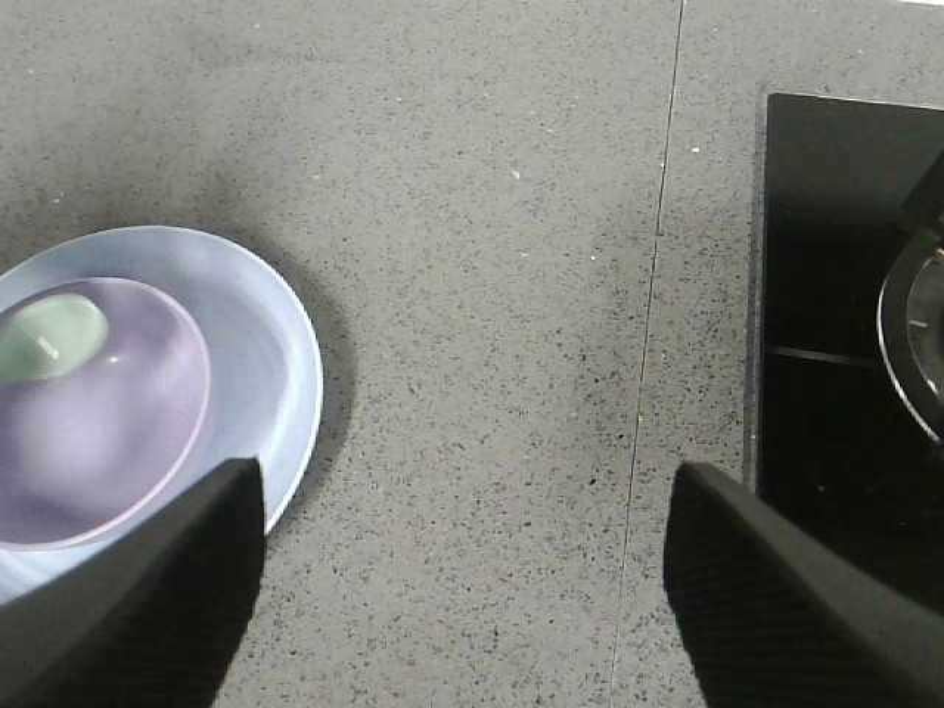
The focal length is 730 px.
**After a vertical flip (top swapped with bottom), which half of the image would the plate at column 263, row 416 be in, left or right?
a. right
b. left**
b

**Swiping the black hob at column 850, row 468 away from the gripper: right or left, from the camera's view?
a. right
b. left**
a

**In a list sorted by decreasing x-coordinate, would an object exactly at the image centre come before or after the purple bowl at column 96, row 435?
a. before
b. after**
a

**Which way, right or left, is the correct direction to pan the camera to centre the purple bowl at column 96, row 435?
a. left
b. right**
a

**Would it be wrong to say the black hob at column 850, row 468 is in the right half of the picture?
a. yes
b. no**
b

